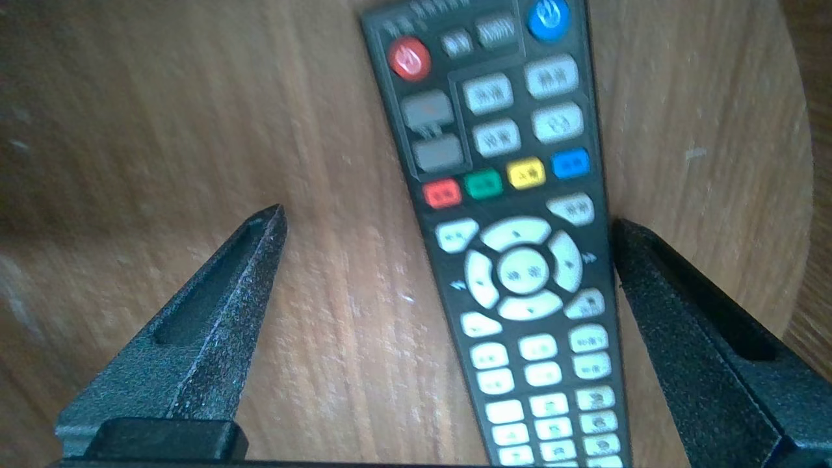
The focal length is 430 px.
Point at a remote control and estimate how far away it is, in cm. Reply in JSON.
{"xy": [483, 60], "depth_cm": 10.5}
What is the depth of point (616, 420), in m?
0.152
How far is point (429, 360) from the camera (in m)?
0.161
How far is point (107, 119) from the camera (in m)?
0.124
